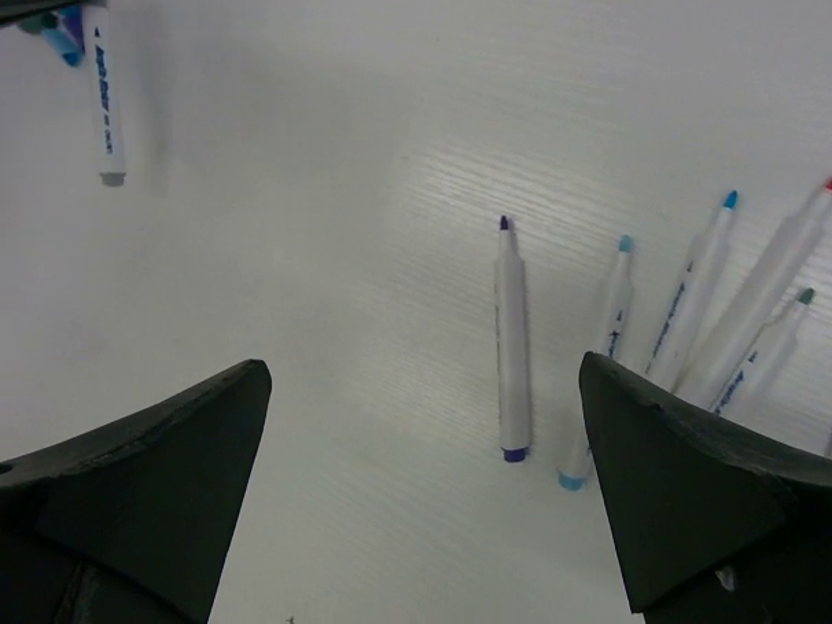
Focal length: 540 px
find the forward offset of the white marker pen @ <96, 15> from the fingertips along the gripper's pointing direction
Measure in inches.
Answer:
11.3
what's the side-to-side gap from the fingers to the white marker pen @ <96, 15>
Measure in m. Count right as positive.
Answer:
-0.220
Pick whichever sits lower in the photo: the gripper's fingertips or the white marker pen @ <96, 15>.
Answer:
the gripper's fingertips
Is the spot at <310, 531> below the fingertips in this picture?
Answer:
yes
